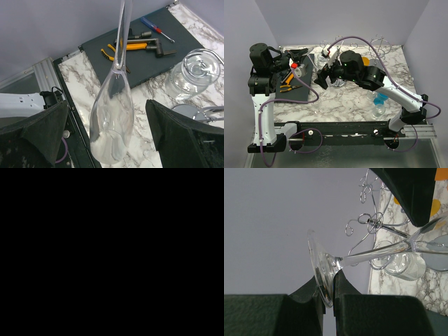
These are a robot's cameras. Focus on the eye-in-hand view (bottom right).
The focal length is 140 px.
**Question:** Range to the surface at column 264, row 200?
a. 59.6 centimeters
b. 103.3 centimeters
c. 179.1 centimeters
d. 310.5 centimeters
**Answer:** a

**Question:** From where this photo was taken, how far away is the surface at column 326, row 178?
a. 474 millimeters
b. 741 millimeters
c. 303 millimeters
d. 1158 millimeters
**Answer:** b

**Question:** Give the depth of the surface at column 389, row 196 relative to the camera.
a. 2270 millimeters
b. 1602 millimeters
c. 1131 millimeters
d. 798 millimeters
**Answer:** d

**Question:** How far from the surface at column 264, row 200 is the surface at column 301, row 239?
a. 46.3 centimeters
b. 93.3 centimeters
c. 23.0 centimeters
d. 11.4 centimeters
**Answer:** c

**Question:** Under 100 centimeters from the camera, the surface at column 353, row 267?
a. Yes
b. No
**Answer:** a

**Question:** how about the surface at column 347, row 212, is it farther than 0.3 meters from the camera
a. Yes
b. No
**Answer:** a

